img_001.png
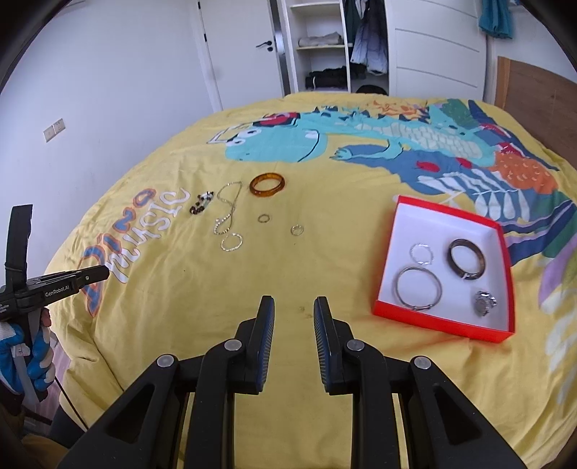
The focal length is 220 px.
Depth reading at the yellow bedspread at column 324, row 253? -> About 0.325 m.
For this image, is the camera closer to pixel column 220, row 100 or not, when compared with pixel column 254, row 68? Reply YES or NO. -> NO.
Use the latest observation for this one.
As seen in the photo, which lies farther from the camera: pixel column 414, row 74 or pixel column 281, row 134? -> Pixel column 414, row 74.
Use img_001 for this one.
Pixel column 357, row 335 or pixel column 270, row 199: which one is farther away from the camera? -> Pixel column 270, row 199.
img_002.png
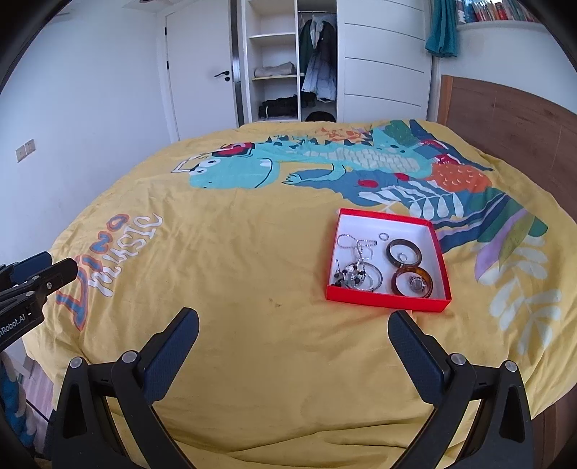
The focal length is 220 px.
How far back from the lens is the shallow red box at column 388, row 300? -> About 0.302 m.
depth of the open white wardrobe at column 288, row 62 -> About 1.394 m.
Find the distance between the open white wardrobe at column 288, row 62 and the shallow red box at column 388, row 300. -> About 1.968 m.
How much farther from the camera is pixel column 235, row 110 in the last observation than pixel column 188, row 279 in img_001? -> 1.470 m.
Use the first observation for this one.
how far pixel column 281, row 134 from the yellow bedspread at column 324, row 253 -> About 0.507 m.
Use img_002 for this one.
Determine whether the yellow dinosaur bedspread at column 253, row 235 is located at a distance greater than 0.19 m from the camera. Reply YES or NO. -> YES.
